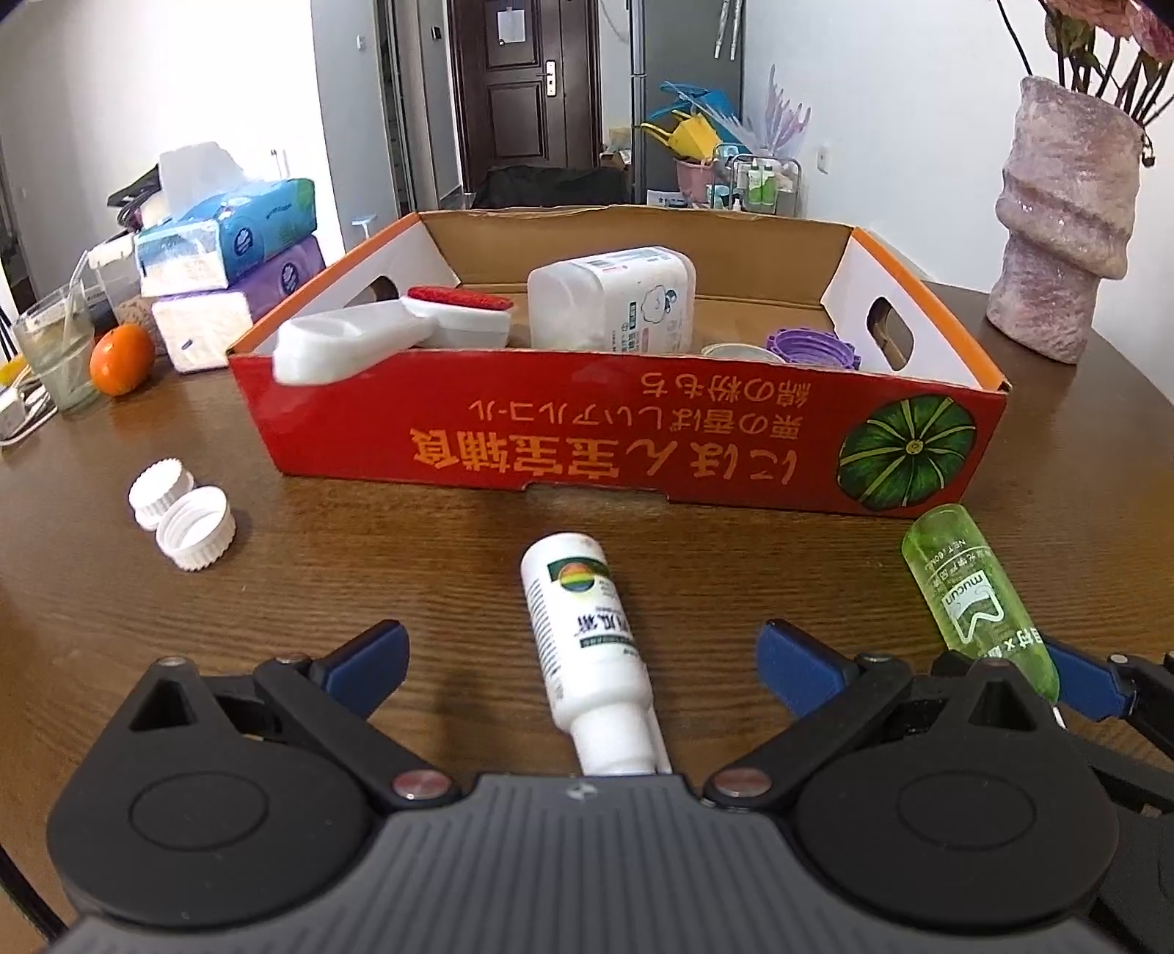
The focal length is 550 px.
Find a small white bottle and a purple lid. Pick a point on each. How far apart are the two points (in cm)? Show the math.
Small white bottle: at (588, 657), depth ≈ 14.4 cm
Purple lid: at (800, 346), depth ≈ 29.1 cm
Offset across the image ≈ 17.7 cm
Depth offset = 29.1 - 14.4 = 14.7 cm
Distance = √(offset across the image² + depth offset²) = √(17.7² + 14.7²) = 23.0 cm
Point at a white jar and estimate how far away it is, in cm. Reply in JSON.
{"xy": [625, 303], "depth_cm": 26.2}
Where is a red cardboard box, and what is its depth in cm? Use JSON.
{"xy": [878, 439], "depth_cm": 18.6}
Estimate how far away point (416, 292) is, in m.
0.232
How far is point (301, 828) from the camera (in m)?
0.046
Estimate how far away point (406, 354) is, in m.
0.188
